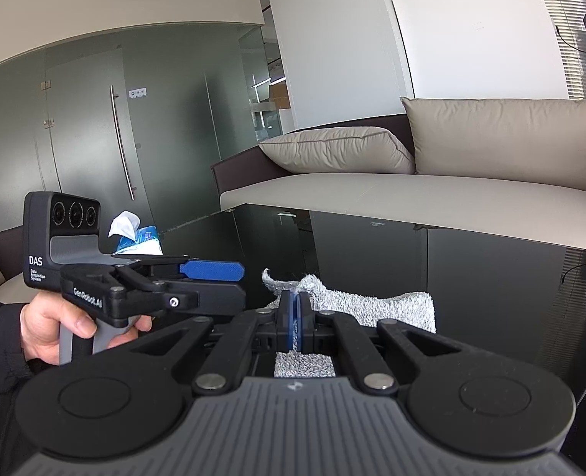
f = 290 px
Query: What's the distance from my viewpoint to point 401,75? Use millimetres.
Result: 1397 millimetres, roughly.
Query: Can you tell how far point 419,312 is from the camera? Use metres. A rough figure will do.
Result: Point 419,312 sits about 0.20 metres away.
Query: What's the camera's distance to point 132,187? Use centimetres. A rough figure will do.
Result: It's about 261 centimetres away.
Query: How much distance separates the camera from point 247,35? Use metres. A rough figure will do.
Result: Depth: 3.20 metres.
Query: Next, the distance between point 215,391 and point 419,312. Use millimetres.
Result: They're about 189 millimetres apart.
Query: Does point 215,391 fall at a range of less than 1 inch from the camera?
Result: no
